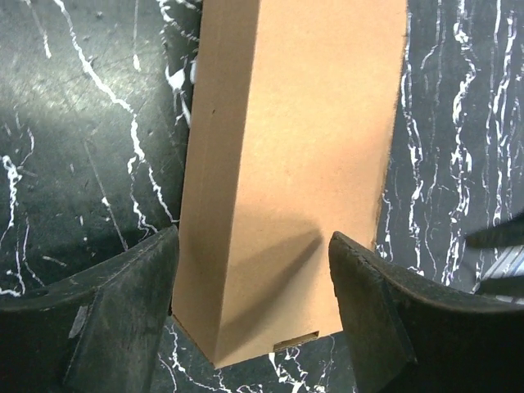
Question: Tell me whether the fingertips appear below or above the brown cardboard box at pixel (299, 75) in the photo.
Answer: In the photo, the fingertips are below the brown cardboard box at pixel (299, 75).

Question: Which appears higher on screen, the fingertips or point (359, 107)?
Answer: In the image, point (359, 107) appears higher than the fingertips.

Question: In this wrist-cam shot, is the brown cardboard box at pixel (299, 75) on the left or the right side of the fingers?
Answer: Right, that's it.

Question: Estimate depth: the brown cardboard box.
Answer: The camera is 12.8 cm from the brown cardboard box.

